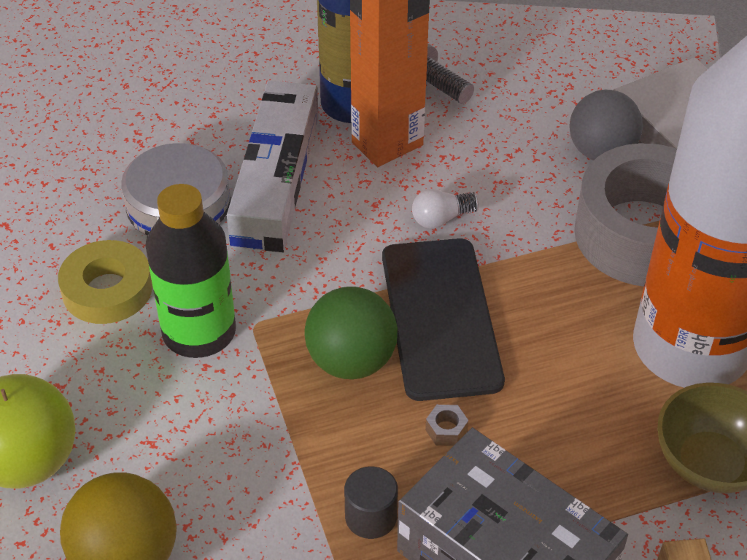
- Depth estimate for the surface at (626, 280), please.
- Approximately 102.1 centimeters.
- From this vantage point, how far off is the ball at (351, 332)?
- Approximately 91.3 centimeters.
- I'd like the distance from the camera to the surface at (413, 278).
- Approximately 101.4 centimeters.
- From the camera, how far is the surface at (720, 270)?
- Approximately 86.1 centimeters.
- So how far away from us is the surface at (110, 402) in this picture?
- Approximately 94.8 centimeters.
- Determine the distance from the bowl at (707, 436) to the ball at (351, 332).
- Approximately 26.0 centimeters.
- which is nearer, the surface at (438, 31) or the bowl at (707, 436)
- The bowl at (707, 436).
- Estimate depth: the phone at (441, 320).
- Approximately 98.7 centimeters.
